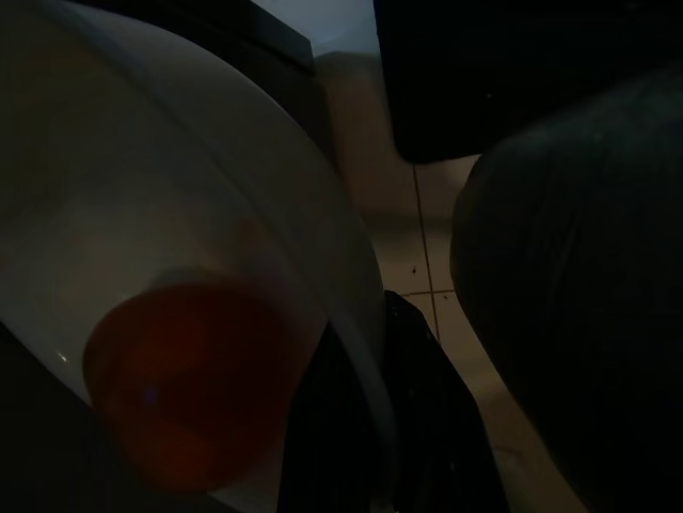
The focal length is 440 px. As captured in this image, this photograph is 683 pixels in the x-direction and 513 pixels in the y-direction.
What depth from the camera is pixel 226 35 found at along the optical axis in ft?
1.423

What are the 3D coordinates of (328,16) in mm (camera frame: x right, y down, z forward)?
(-25, -349, 634)

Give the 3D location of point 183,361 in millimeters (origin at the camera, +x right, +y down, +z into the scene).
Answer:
(-41, 27, 110)

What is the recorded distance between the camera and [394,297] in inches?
3.40

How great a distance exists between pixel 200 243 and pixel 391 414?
0.094 m

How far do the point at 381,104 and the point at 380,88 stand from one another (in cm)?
2.2

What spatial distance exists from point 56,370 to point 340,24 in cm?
60.3

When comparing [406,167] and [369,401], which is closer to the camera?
[369,401]

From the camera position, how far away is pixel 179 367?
0.109 m

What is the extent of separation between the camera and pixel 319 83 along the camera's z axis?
65.0cm

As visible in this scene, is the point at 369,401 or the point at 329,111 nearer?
the point at 369,401

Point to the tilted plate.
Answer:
[213,202]

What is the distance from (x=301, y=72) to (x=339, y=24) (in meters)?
0.106

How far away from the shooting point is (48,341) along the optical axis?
17.4cm

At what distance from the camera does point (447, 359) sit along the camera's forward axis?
0.242 feet

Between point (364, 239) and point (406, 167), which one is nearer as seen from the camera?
point (364, 239)

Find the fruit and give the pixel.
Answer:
[191, 395]

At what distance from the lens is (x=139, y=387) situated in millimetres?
107

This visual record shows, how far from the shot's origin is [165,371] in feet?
0.355
